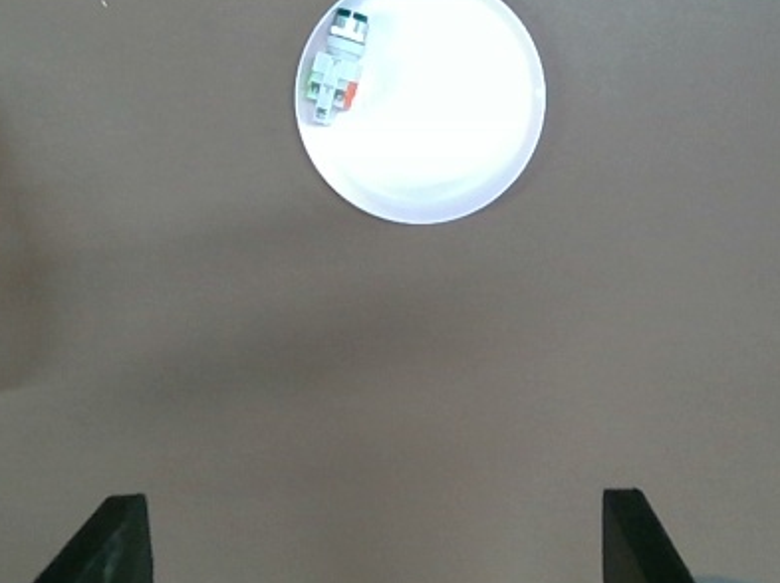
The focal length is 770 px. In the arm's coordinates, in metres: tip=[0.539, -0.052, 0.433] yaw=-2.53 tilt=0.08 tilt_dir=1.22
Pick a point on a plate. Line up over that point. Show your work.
Plate: pixel (437, 133)
Going straight down, the gripper lands at: (444, 216)
Offset right in the picture ≈ -0.006 m
Offset up in the picture ≈ 0.061 m
Picture right, in the arm's axes = (cos(yaw), sin(yaw)) = (cos(-2.53), sin(-2.53)) = (-0.819, -0.574)
Picture up, in the arm's axes = (-sin(yaw), cos(yaw)) = (0.574, -0.819)
Move = offset right * picture right + offset up * picture up = -0.006 * (-0.819, -0.574) + 0.061 * (0.574, -0.819) = (0.040, -0.047) m
New position = tip + move = (0.539, -0.052) + (0.040, -0.047) = (0.579, -0.099) m
Distance to move = sqrt(0.040^2 + (-0.047)^2) = 0.062 m
Lined up to begin with (within 0.02 m)? 0.062 >= 0.02, so no
